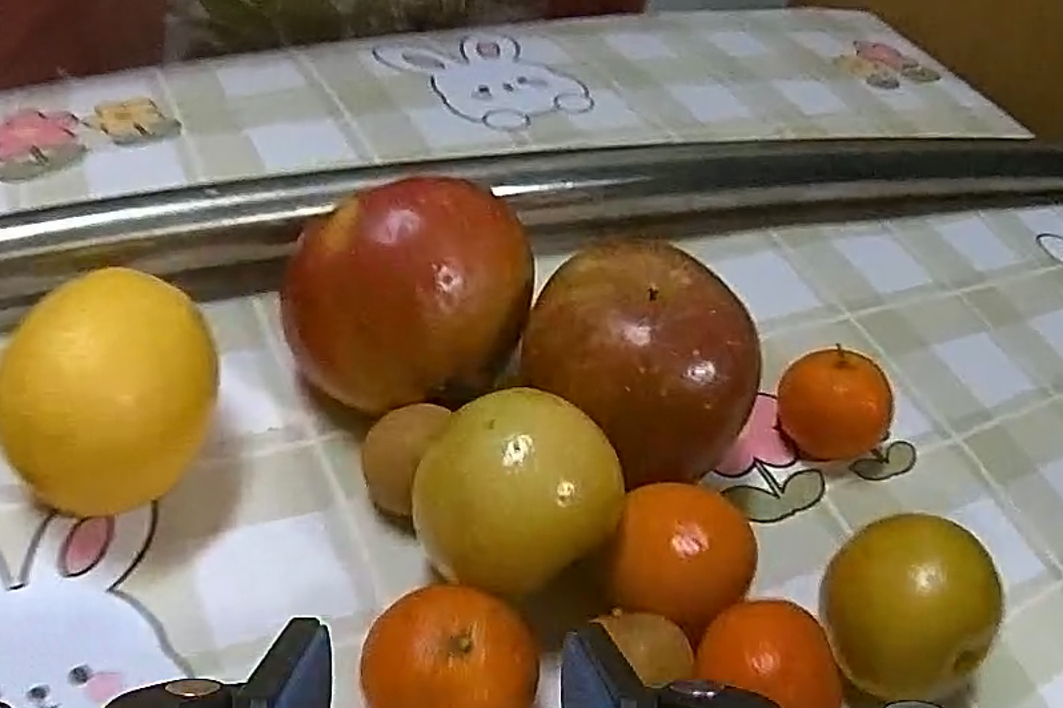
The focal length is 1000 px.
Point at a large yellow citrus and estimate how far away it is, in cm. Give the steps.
Location: (100, 399)
Edges: (55, 290), (158, 495)
Size in the image = √((158 - 55)² + (495 - 290)²) = 229 px
Physical size ≈ 5.3 cm
Distance = focal length × physical size / size in the image = 1000 × 5.3 / 229 = 23.1 cm
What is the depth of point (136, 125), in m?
0.371
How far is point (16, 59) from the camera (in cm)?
55.8
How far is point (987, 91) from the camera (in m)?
0.570
